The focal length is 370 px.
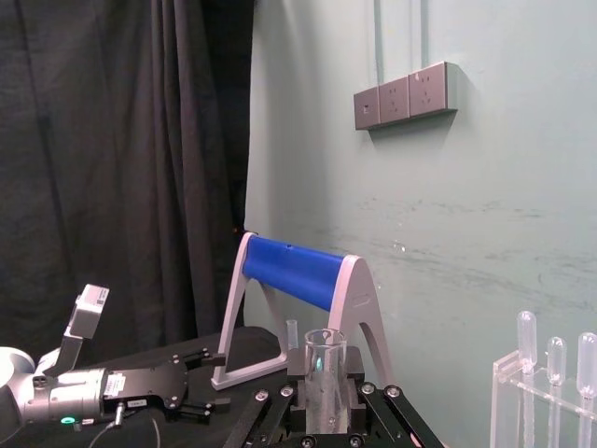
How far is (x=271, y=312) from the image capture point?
69.2cm

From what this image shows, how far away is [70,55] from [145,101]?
0.243 meters

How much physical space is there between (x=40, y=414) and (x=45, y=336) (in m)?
0.942

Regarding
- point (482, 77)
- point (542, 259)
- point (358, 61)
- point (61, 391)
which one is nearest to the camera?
point (61, 391)

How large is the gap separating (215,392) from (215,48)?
1.066 m

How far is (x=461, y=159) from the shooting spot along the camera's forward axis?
2.345ft

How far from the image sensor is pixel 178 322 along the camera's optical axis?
3.690 feet

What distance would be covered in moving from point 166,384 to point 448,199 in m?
0.607

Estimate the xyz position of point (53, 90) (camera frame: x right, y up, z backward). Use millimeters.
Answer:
(-747, 421, -1093)

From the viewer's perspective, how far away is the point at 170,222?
1.097 metres

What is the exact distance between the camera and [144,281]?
120.9cm

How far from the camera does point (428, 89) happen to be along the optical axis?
715mm

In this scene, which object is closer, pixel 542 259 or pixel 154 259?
pixel 542 259

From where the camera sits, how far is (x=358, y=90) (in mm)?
931

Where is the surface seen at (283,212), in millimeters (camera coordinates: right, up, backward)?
(-68, 63, -1322)

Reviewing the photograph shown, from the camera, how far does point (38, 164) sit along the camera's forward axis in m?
1.103

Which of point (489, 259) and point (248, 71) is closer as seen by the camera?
point (489, 259)

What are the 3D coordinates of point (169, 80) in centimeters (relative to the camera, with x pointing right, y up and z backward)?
(-37.4, 42.0, -102.9)

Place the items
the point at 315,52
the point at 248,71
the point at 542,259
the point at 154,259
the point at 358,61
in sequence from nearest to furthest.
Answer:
1. the point at 542,259
2. the point at 358,61
3. the point at 315,52
4. the point at 154,259
5. the point at 248,71

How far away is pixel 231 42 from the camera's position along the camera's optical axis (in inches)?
49.22

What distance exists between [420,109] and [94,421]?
2.440 feet

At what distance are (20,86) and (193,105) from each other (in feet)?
1.795

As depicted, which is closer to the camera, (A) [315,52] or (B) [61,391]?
(B) [61,391]
